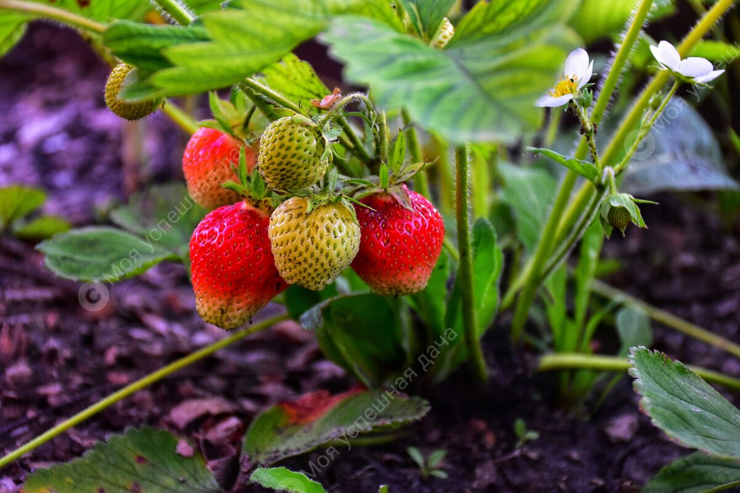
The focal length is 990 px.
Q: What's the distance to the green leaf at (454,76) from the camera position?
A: 10.7 in
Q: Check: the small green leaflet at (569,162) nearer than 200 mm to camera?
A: nope
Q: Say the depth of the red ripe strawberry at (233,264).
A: 13.2 in
